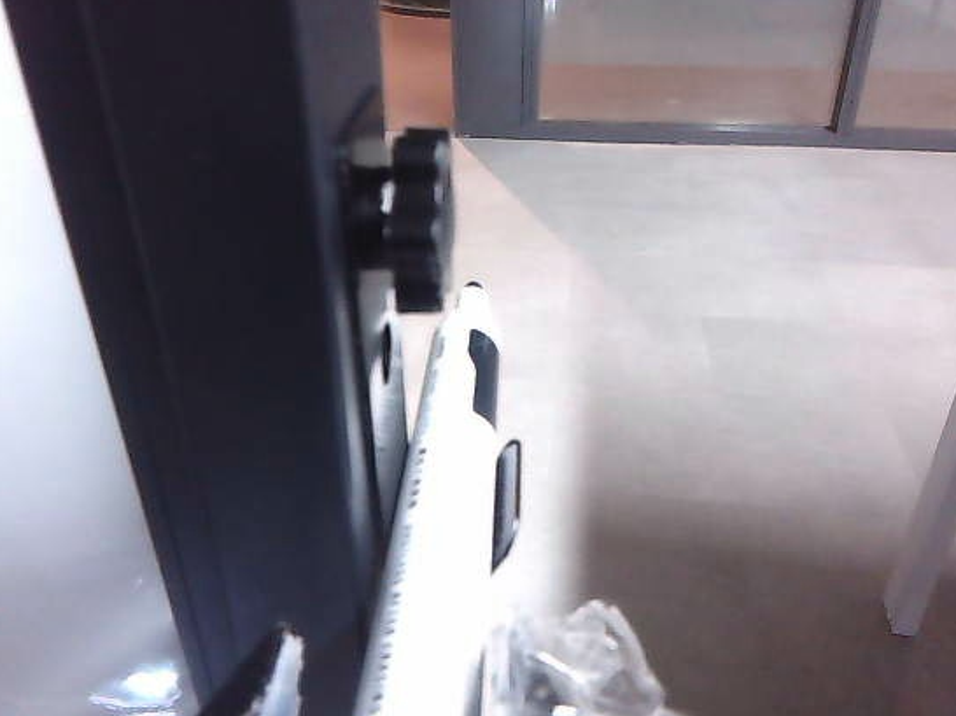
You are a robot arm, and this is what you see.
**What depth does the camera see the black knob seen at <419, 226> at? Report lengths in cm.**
10

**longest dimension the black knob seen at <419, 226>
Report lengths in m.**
0.02

